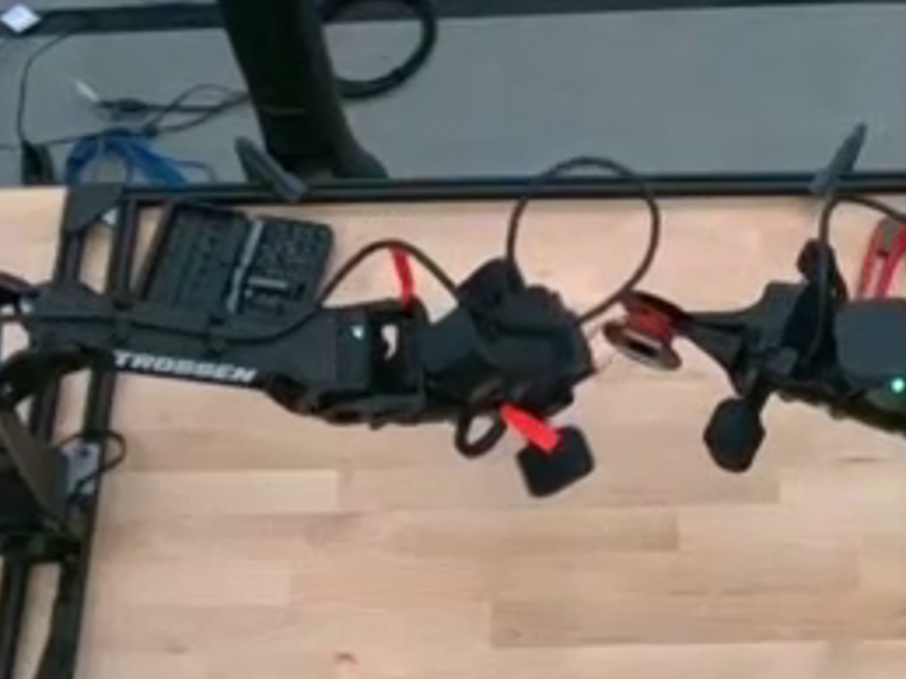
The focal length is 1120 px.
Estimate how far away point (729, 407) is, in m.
0.812
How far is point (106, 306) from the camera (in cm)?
69.3
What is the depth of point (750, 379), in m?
0.840
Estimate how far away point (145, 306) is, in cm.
70.5
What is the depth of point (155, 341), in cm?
69.9
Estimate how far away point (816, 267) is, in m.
0.844
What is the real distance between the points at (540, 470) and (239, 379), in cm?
24.5
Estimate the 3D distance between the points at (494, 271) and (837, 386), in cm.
27.9
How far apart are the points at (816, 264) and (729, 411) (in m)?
0.136
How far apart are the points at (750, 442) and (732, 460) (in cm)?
1.8
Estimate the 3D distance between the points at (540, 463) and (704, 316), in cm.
17.3
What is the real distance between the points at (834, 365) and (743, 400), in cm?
6.9
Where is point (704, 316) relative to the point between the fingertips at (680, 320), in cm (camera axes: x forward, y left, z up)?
-1.7, -1.7, 0.2
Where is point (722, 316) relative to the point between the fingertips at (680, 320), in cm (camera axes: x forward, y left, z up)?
-2.4, -2.9, 0.2
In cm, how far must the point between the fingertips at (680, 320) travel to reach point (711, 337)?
4.0
